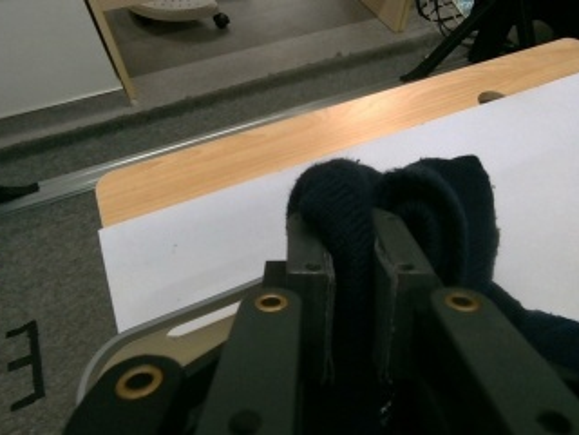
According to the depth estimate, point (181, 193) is forty-six centimetres from the camera.
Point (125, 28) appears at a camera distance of one hundred sixty-nine centimetres.
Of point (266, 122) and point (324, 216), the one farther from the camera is point (266, 122).
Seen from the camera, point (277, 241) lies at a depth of forty centimetres.
